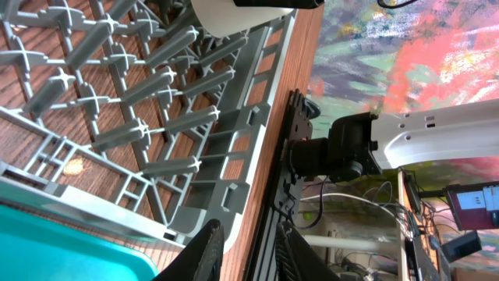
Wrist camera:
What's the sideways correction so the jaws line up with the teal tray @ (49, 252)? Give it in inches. left by 6.3 in
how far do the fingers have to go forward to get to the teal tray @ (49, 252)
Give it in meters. approx. 0.069 m
